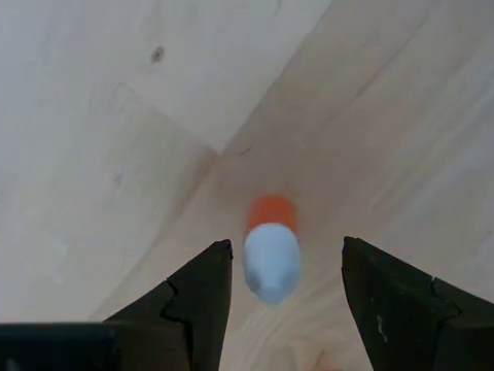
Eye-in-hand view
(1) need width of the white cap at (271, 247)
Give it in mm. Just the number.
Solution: 18
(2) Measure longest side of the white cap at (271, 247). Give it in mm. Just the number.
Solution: 26
